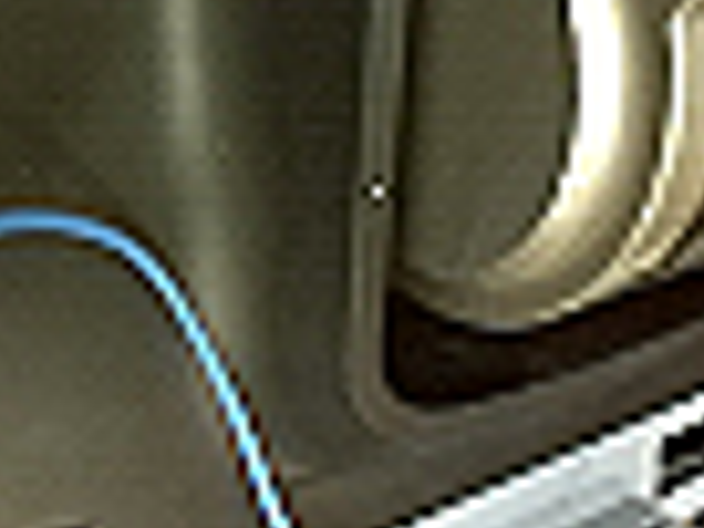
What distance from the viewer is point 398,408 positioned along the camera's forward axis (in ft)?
0.838

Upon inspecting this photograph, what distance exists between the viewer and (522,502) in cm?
33.9

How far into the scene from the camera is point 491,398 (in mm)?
279

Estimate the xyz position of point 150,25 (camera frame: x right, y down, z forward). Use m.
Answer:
(-0.046, -0.055, 0.207)

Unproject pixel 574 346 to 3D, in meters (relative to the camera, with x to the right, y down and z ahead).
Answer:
(0.069, 0.026, 0.309)

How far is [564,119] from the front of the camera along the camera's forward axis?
18.7 cm

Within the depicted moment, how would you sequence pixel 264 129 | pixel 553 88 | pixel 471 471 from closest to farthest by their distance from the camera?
pixel 553 88, pixel 264 129, pixel 471 471

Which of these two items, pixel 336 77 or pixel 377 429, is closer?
pixel 336 77

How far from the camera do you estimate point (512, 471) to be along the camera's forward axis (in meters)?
0.332

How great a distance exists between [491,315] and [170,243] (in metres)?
0.079

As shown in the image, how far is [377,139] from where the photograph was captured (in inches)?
8.42

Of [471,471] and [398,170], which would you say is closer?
[398,170]

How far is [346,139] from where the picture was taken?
21.4 centimetres

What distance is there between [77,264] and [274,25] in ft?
0.237

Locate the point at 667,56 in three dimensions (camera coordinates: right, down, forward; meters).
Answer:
(0.056, -0.038, 0.176)

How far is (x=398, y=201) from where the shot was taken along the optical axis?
231 mm

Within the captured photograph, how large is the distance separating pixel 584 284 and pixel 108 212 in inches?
4.21

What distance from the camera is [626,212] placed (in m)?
0.190

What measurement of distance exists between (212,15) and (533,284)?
0.094 metres

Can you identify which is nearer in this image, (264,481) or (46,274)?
(46,274)

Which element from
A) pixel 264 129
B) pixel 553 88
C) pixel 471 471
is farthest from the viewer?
pixel 471 471

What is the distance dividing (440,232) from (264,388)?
0.066 m
